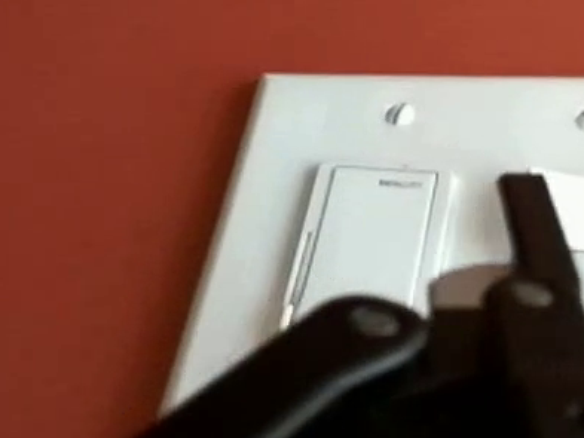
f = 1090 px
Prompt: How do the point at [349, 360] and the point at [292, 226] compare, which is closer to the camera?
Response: the point at [349, 360]

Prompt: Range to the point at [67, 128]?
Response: about 28.3 cm

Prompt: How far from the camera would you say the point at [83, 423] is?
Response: about 24.2 cm

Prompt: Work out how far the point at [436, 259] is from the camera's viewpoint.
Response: about 22.6 cm

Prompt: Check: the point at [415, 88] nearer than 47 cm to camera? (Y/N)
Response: Y

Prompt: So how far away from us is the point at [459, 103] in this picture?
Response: about 24.6 cm

